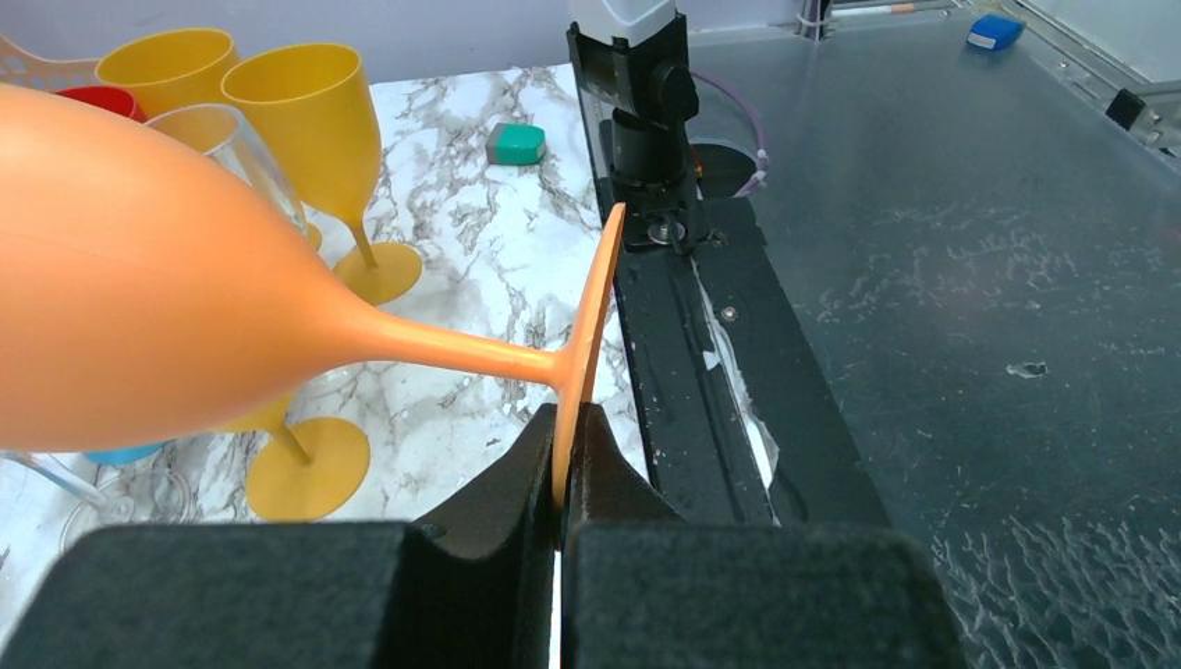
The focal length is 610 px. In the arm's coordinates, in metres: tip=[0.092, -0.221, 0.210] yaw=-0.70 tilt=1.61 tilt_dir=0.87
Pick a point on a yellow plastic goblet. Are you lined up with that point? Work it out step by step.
Yellow plastic goblet: pixel (326, 124)
Going straight down, the gripper lands at: (566, 418)
Error right in the picture ~ -0.157 m
Error up in the picture ~ 0.253 m
Picture right, in the arm's axes = (cos(yaw), sin(yaw)) = (cos(-0.70), sin(-0.70)) = (0.765, -0.644)
Picture up, in the arm's axes = (-sin(yaw), cos(yaw)) = (0.644, 0.765)
Move = error right * picture right + error up * picture up = -0.157 * (0.765, -0.644) + 0.253 * (0.644, 0.765) = (0.043, 0.295) m
Goal = tip + move = (0.092, -0.221) + (0.043, 0.295) = (0.135, 0.074) m
Length of the move = sqrt(0.043**2 + 0.295**2) = 0.298 m
Lined up (within 0.02 m)? 0.298 >= 0.02, so no
